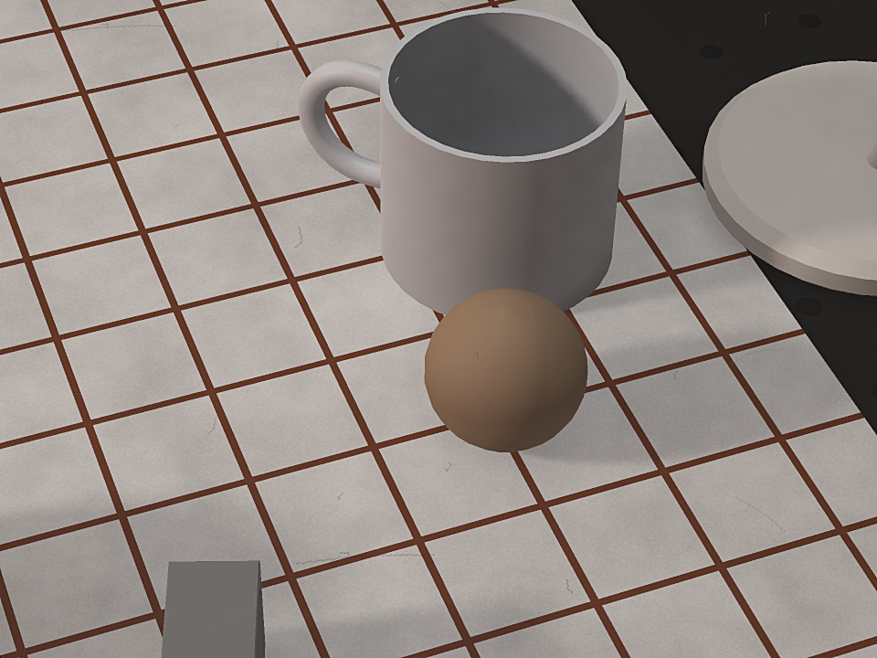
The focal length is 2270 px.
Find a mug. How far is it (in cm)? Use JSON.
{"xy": [494, 110], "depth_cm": 88.3}
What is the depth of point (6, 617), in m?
0.743
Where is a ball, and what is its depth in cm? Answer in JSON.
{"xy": [505, 370], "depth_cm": 75.8}
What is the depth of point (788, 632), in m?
0.743
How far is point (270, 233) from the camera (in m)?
0.878
